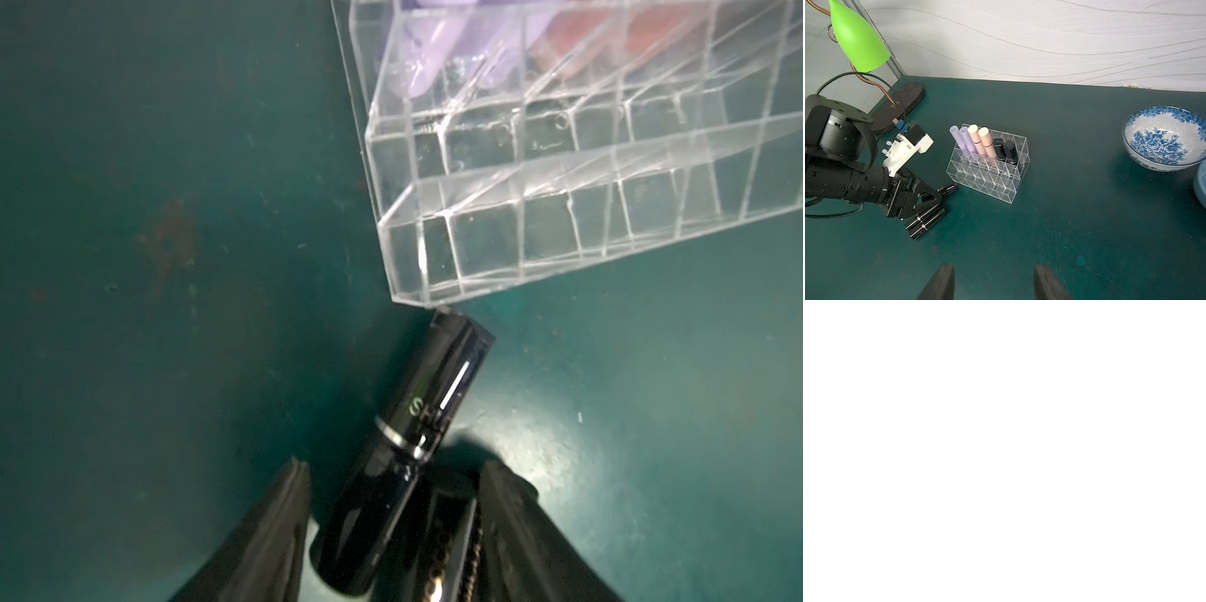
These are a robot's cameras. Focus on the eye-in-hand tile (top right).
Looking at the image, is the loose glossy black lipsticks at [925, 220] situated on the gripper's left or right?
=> left
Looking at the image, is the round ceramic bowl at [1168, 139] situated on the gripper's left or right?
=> right
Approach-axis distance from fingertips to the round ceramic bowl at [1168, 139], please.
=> 25.6 centimeters
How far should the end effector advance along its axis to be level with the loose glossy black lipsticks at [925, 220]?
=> 23.4 centimeters
